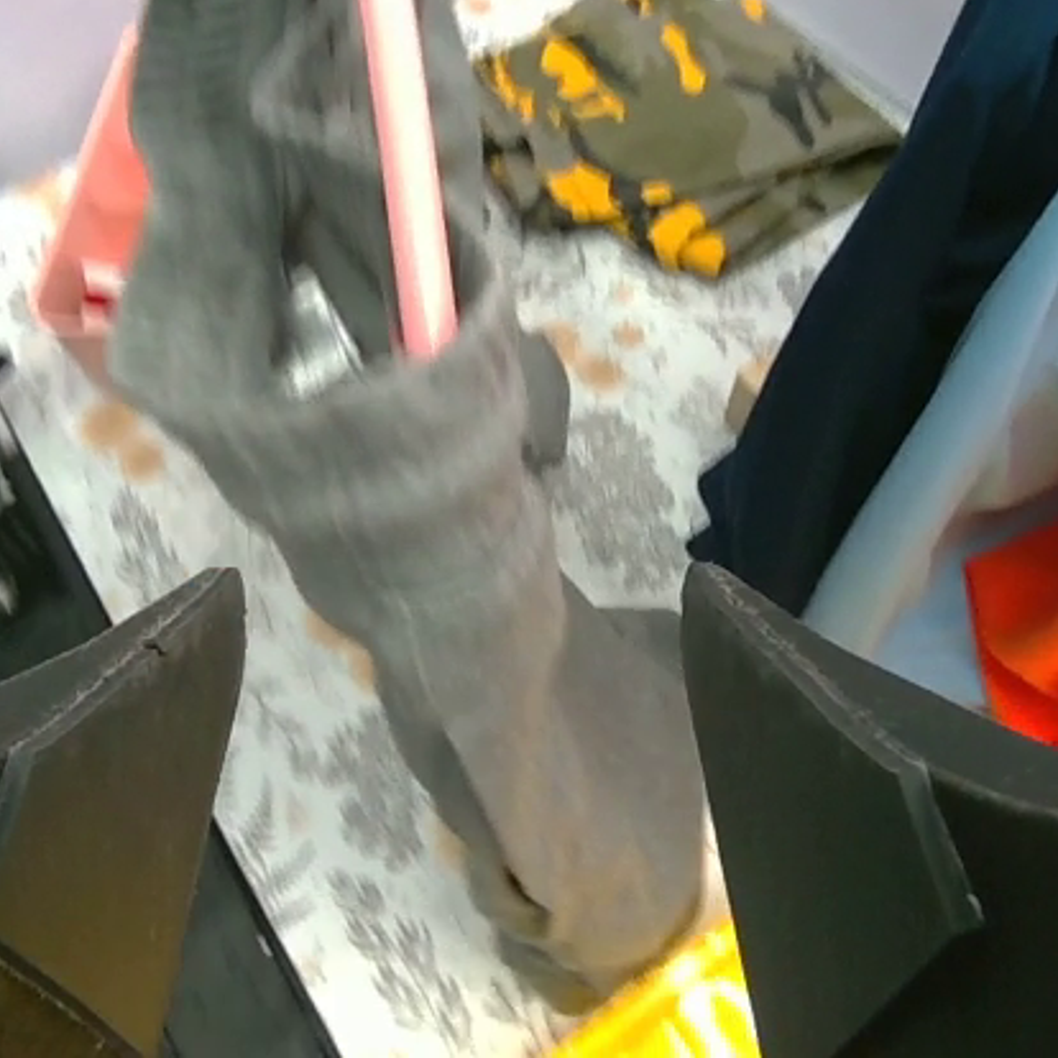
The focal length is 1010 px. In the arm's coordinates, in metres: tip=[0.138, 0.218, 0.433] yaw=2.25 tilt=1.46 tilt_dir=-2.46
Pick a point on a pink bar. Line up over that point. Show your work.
Pink bar: at (399, 116)
Where the gripper would land: (487, 755)
Gap right in the image ≈ -0.013 m
Gap up in the image ≈ 0.105 m
Image right, in the arm's axes = (cos(yaw), sin(yaw)) = (cos(2.25), sin(2.25)) = (-0.628, 0.778)
Image up, in the arm's axes = (-sin(yaw), cos(yaw)) = (-0.778, -0.628)
Move = gap right · image right + gap up · image up = -0.013 · (-0.628, 0.778) + 0.105 · (-0.778, -0.628) = (-0.074, -0.076) m
Target = tip + move = (0.138, 0.218) + (-0.074, -0.076) = (0.064, 0.142) m
Distance to move = √((-0.074)² + (-0.076)²) = 0.106 m
Lined up already (within 0.02 m)? 0.106 ≥ 0.02, so no
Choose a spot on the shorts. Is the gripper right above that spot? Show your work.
Shorts: at (422, 525)
Where the gripper would land: (487, 755)
Gap right in the image ≈ -0.010 m
Gap up in the image ≈ 0.029 m
Image right, in the arm's axes = (cos(yaw), sin(yaw)) = (cos(2.25), sin(2.25)) = (-0.628, 0.778)
Image up, in the arm's axes = (-sin(yaw), cos(yaw)) = (-0.778, -0.628)
Move = gap right · image right + gap up · image up = -0.010 · (-0.628, 0.778) + 0.029 · (-0.778, -0.628) = (-0.016, -0.026) m
Target = tip + move = (0.138, 0.218) + (-0.016, -0.026) = (0.122, 0.192) m
Distance to move = √((-0.016)² + (-0.026)²) = 0.031 m
Lined up (within 0.02 m)? 0.031 ≥ 0.02, so no
